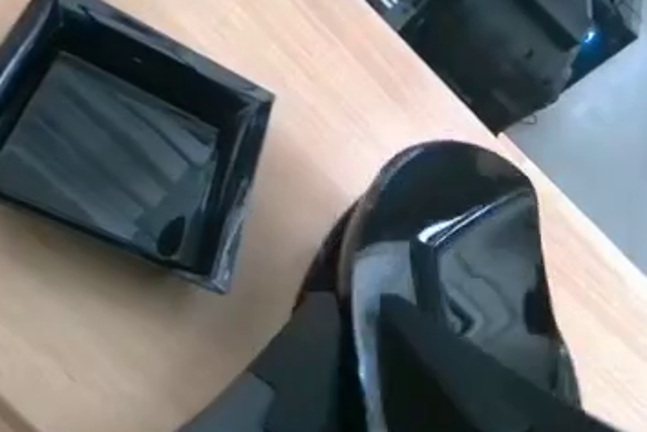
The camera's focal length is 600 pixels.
Prompt: Tell me how far the end effector's fingertips are from the square-ish black plate @ (103, 129). Reply in plain English.
Response: 2.9 inches.

